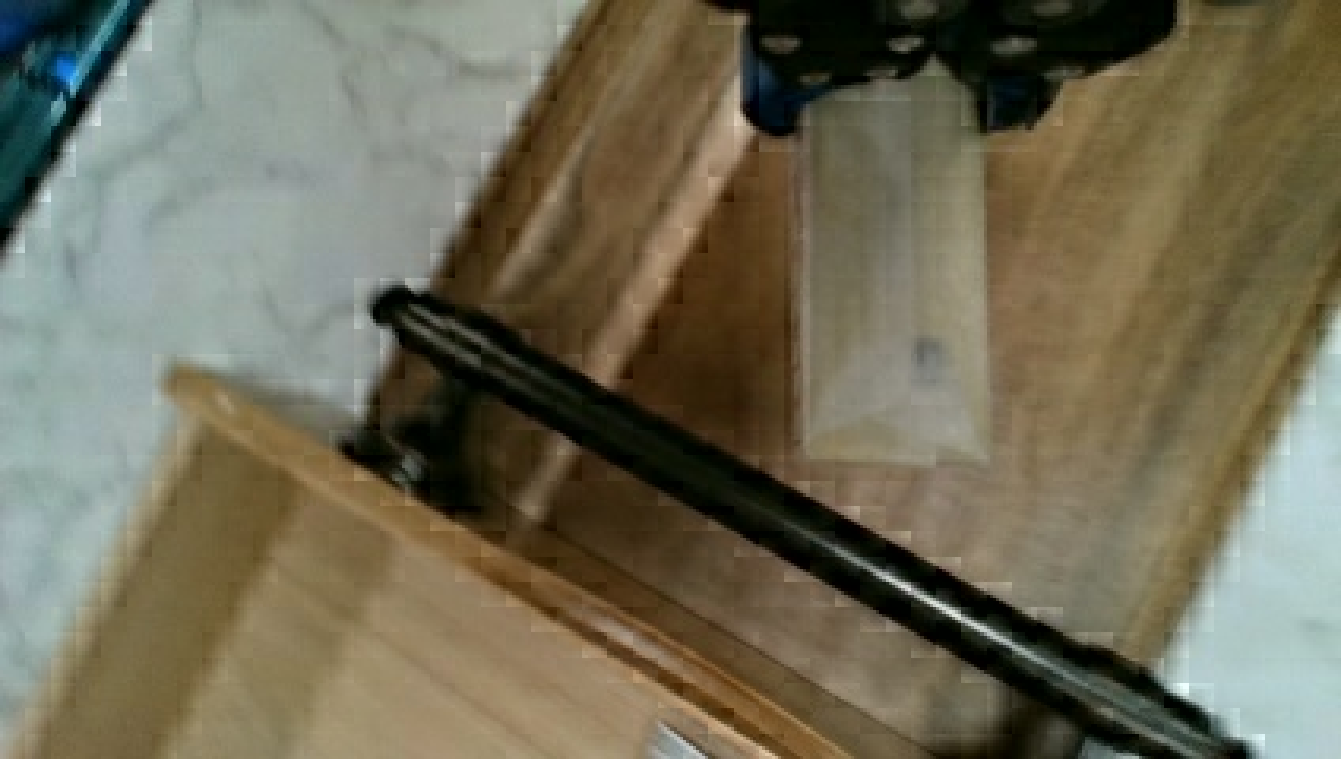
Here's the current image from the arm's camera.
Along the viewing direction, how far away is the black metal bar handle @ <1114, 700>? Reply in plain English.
The range from the camera to the black metal bar handle @ <1114, 700> is 28.3 centimeters.

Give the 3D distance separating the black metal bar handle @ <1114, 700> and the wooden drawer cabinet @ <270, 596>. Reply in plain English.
Measured in 3D, the distance from the black metal bar handle @ <1114, 700> to the wooden drawer cabinet @ <270, 596> is 31.1 centimeters.

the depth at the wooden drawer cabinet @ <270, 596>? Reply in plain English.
The camera sees the wooden drawer cabinet @ <270, 596> at a depth of 39.3 centimeters.

